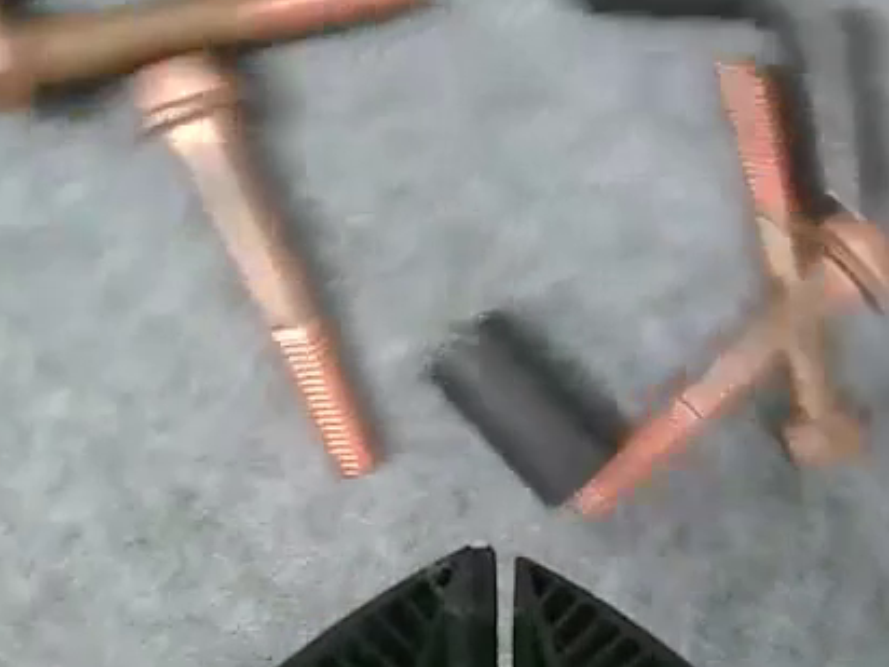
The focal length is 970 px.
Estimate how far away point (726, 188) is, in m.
0.191
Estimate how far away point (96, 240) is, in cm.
17.1
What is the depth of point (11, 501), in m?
0.175
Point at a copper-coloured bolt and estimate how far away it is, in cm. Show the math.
Position in the image: (186, 96)
Opposite edges: (167, 60), (370, 468)
Size in the image = √((370 − 167)² + (468 − 60)²) = 456 px
Real size ≈ 7.5 cm
Distance from the camera = focal length × real size / size in the image = 970 × 7.5 / 456 = 16.0 cm
